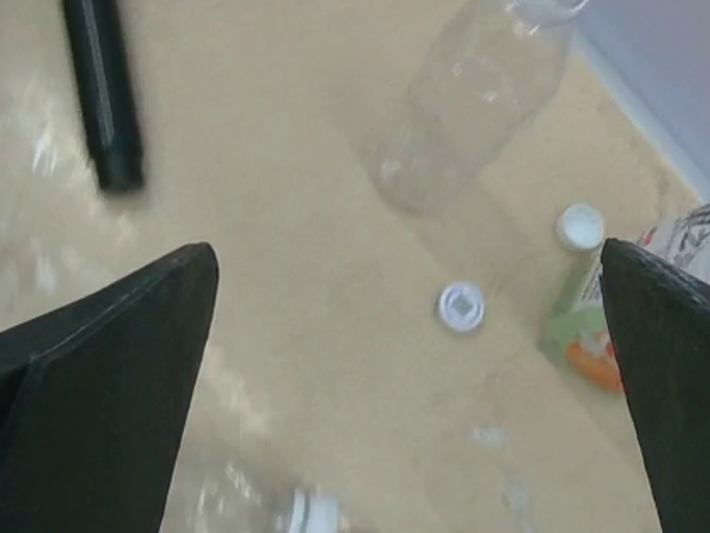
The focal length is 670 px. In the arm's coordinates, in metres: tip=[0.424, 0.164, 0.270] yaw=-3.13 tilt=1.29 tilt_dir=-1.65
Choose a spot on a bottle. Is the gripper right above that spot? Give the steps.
Bottle: pixel (453, 114)
Spot straight below the gripper: (274, 379)
Offset right in the image ≈ 0.080 m
Offset up in the image ≈ 0.139 m
Image right, in the arm's axes = (cos(yaw), sin(yaw)) = (cos(-3.13), sin(-3.13)) = (-1.000, -0.012)
Image up, in the arm's axes = (-sin(yaw), cos(yaw)) = (0.012, -1.000)
Move = offset right × image right + offset up × image up = 0.080 × (-1.000, -0.012) + 0.139 × (0.012, -1.000) = (-0.078, -0.140) m
Goal = tip + move = (0.424, 0.164) + (-0.078, -0.140) = (0.346, 0.024) m
Distance to move = √((-0.078)² + (-0.140)²) = 0.160 m
Lined up (within 0.02 m)? 0.160 ≥ 0.02, so no
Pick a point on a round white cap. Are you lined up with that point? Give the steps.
Round white cap: pixel (460, 309)
Spot straight below the gripper: (274, 379)
Offset right in the image ≈ 0.108 m
Offset up in the image ≈ 0.045 m
Image right, in the arm's axes = (cos(yaw), sin(yaw)) = (cos(-3.13), sin(-3.13)) = (-1.000, -0.012)
Image up, in the arm's axes = (-sin(yaw), cos(yaw)) = (0.012, -1.000)
Move = offset right × image right + offset up × image up = 0.108 × (-1.000, -0.012) + 0.045 × (0.012, -1.000) = (-0.107, -0.046) m
Goal = tip + move = (0.424, 0.164) + (-0.107, -0.046) = (0.317, 0.118) m
Distance to move = √((-0.107)² + (-0.046)²) = 0.116 m
Lined up (within 0.02 m)? 0.116 ≥ 0.02, so no
